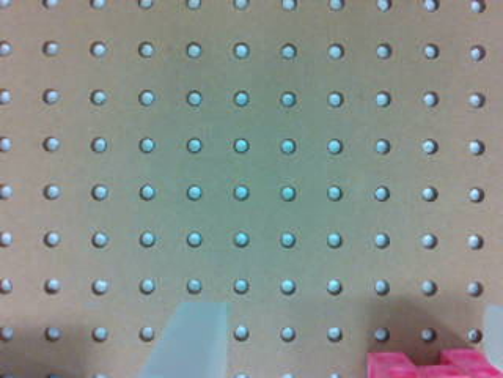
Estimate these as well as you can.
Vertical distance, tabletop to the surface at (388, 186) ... 0 millimetres
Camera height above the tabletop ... 260 millimetres
